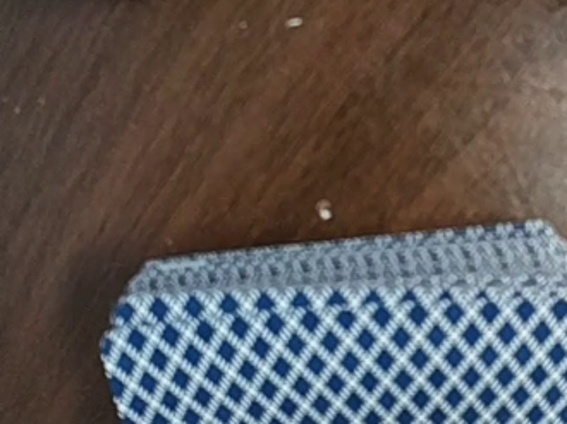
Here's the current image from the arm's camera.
Query: Kindly provide the distance between the point at (476, 357) and the point at (502, 102).
a. 69 mm b. 34 mm
Result: b. 34 mm
Query: Depth reading at the point at (74, 88)?
a. 50 mm b. 80 mm
Result: b. 80 mm
Query: Length of the straight line joining the point at (74, 88) and the point at (497, 115)?
a. 124 mm b. 60 mm
Result: b. 60 mm
Query: Estimate the camera's range to the point at (497, 115).
a. 16 mm b. 34 mm c. 73 mm d. 153 mm
Result: c. 73 mm
Query: What depth would a depth sensor at the camera report for the point at (227, 371)?
a. 31 mm b. 68 mm
Result: b. 68 mm
Query: How far off is the point at (476, 357) from whoever took this picture?
a. 128 mm b. 63 mm
Result: b. 63 mm
